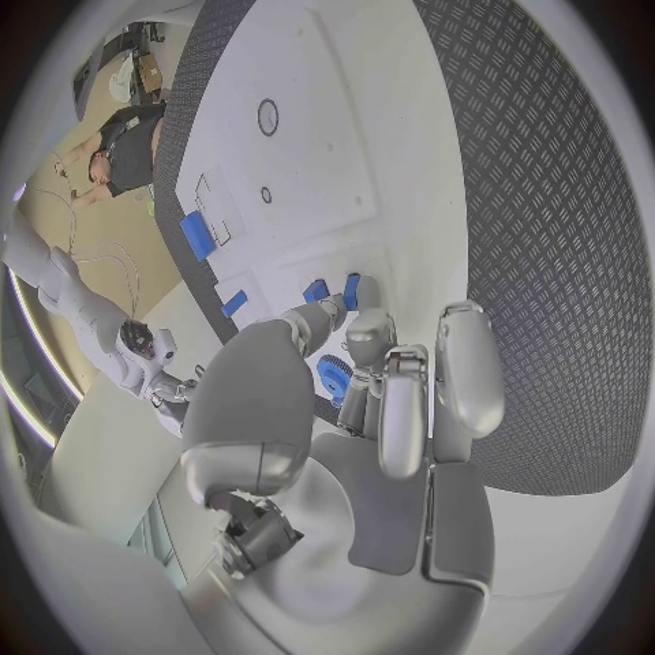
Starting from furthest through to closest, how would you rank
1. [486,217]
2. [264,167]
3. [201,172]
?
[201,172]
[264,167]
[486,217]

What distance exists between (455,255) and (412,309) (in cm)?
4.5

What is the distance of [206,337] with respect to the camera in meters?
1.331

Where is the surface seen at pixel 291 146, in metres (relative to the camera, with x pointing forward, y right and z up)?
(0.099, -0.026, 0.099)

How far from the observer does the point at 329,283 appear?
0.150 metres

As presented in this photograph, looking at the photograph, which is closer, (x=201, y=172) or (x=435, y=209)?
(x=435, y=209)

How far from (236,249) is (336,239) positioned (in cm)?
15.9

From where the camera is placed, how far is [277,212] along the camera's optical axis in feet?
0.451

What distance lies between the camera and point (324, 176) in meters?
0.101

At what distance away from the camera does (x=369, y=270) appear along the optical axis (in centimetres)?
12.5

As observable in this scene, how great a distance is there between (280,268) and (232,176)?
93 mm

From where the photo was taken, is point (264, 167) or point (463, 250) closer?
point (463, 250)

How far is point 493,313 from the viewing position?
9.6 cm

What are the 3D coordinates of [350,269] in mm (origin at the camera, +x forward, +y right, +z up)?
(133, 15, 36)

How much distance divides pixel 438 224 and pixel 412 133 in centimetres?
4.2

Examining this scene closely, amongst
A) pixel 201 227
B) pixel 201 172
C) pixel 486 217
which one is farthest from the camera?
pixel 201 227

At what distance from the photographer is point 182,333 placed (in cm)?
116.8

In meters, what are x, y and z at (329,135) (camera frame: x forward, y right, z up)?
(0.085, 0.000, 0.091)

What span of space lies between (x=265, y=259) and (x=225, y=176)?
3.43 inches

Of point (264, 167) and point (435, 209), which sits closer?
point (435, 209)

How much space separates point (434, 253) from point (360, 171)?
5.8 cm

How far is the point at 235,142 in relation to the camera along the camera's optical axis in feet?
0.392

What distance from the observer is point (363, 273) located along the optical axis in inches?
5.04
